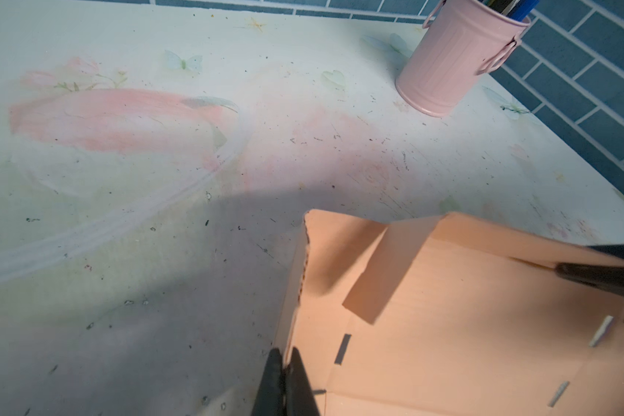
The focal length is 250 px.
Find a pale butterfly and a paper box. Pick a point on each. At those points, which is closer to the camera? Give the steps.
Pale butterfly: at (174, 62), depth ≈ 27.9 cm
Paper box: at (462, 330), depth ≈ 14.2 cm
Compare the depths: 14.2 < 27.9
Closer to the camera: paper box
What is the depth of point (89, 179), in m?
0.189
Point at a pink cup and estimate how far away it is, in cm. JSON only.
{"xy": [470, 41], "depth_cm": 29.1}
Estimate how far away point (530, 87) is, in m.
0.525
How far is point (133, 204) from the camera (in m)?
0.188
